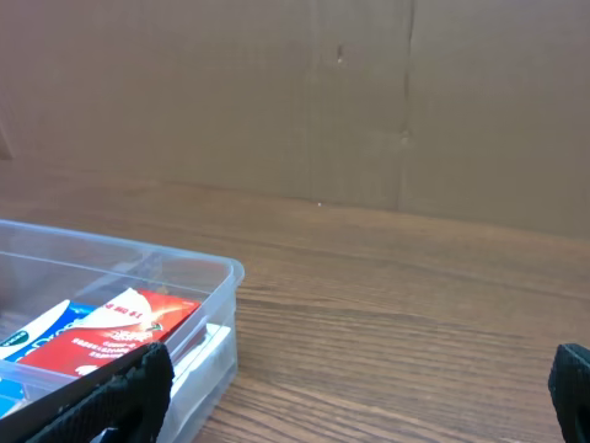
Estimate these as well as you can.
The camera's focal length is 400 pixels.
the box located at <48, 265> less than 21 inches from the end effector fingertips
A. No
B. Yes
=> B. Yes
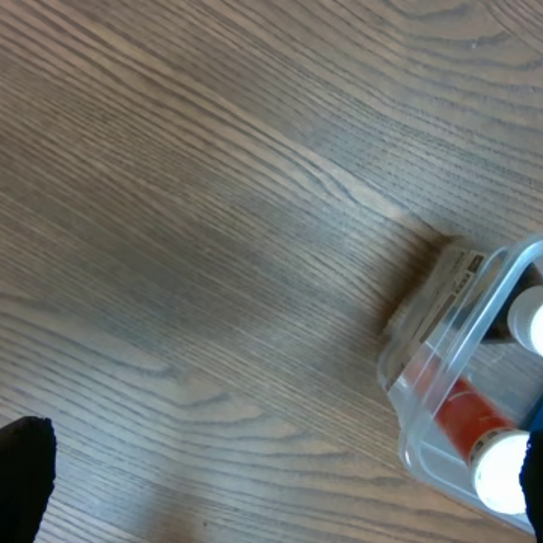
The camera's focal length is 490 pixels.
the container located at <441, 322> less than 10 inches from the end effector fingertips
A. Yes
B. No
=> A. Yes
